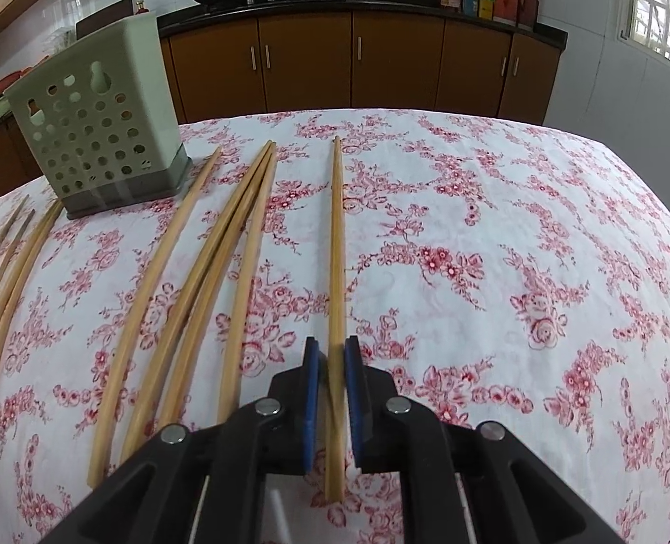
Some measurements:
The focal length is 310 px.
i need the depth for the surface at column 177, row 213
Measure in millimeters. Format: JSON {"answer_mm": 190}
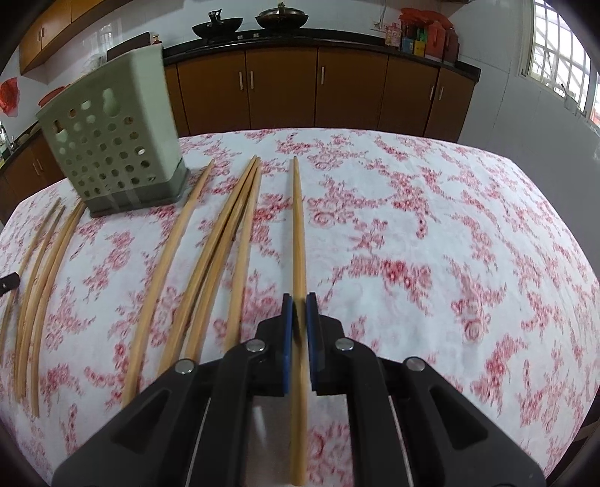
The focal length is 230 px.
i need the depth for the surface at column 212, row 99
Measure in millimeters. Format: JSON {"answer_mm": 1027}
